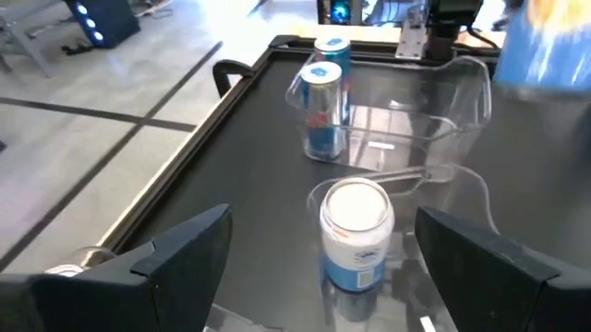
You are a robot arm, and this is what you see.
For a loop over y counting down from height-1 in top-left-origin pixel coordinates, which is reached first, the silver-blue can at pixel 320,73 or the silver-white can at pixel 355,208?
The silver-white can.
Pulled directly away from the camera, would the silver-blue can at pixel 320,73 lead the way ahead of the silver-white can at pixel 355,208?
Yes.
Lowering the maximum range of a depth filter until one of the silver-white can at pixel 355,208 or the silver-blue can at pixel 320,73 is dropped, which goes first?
The silver-blue can.
